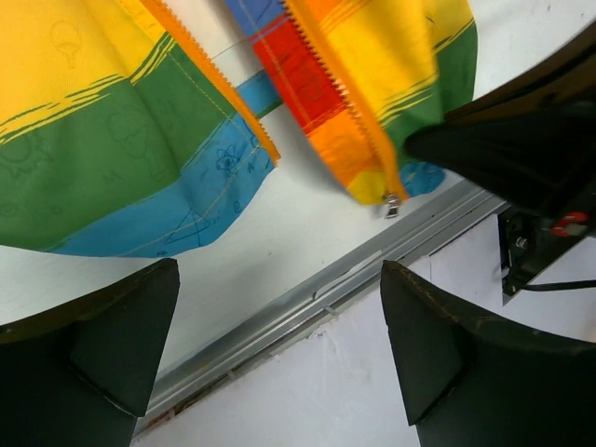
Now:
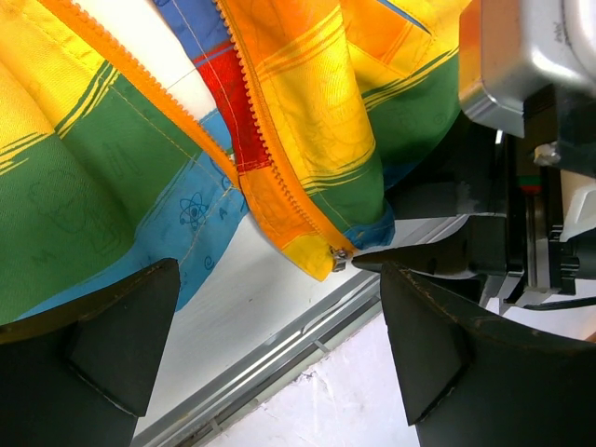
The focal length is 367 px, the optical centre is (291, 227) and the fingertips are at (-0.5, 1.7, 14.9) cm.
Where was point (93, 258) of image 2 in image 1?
[149, 182]
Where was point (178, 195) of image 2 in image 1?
[215, 146]
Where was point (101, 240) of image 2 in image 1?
[157, 168]
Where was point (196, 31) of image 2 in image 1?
[252, 11]
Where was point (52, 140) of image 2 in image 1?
[127, 83]
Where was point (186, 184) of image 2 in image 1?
[222, 138]
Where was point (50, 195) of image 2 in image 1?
[122, 125]
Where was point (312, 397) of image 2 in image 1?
[322, 356]
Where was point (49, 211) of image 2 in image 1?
[120, 138]
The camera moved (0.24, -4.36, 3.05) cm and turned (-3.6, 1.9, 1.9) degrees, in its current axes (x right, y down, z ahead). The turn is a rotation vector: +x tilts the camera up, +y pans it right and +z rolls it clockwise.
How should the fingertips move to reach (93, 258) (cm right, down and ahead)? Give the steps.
Match in image 1: (149, 182)
Lens distortion: small
Without the rotation = (149, 182) rotated by (3.6, -1.9, -1.9) degrees = (132, 163)
Shift in y = 163 − 258 = -95 px
Pixels from centre = 163 − 227 = -64 px
Depth = (focal length × move down − pixels from centre × move ahead) / shift = (367 × (-4.36) − (-64) × 3.05) / (-95) = (-1600.12 − (-195.2)) / (-95) = -1404.92 / (-95) = 14.8 cm
Right of the camera = (x − centre x) × depth / focal length = (93 − 291) × 14.8 / 367 = -8.0 cm
Down from the camera = (y − centre y) × depth / focal length = (258 − 227) × 14.8 / 367 = 1.3 cm
From the fingertips = (right, down, depth) − fingertips = (-8.0, 1.3, 14.8) − (-0.5, 1.7, 14.9) = (-7.5, -0.4, -0.1) cm
Would the fingertips close on that exact spot? no
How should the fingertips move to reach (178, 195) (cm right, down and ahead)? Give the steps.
Match in image 1: (215, 146)
Lens distortion: small
Without the rotation = (215, 146) rotated by (3.6, -1.9, -1.9) degrees = (198, 124)
Shift in y = 124 − 195 = -71 px
Pixels from centre = 124 − 227 = -103 px
Depth = (focal length × move down − pixels from centre × move ahead) / shift = (367 × (-4.36) − (-103) × 3.05) / (-71) = (-1600.12 − (-314.15)) / (-71) = -1285.97 / (-71) = 18.1 cm
Right of the camera = (x − centre x) × depth / focal length = (178 − 291) × 18.1 / 367 = -5.6 cm
Down from the camera = (y − centre y) × depth / focal length = (195 − 227) × 18.1 / 367 = -1.6 cm
From the fingertips = (right, down, depth) − fingertips = (-5.6, -1.6, 18.1) − (-0.5, 1.7, 14.9) = (-5.1, -3.3, 3.2) cm
Would the fingertips close on that exact spot? no
